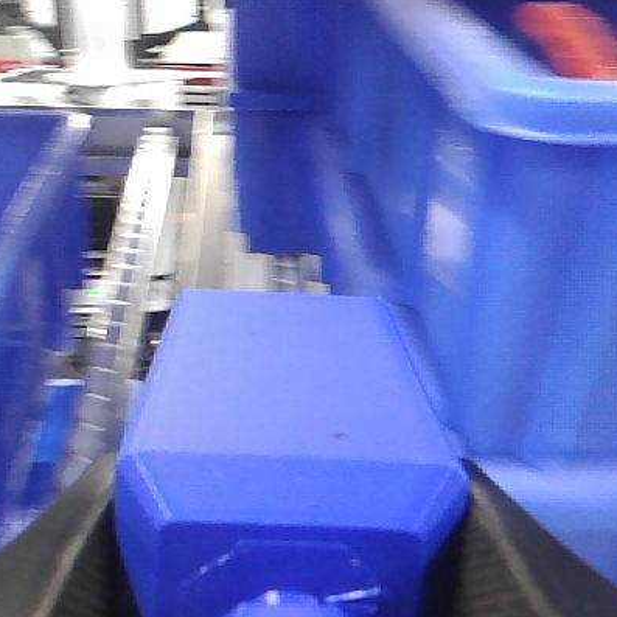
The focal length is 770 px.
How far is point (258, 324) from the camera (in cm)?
13.8
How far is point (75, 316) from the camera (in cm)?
71.3
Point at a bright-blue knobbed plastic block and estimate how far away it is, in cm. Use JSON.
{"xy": [291, 465], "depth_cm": 9.5}
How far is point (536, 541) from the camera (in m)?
0.090
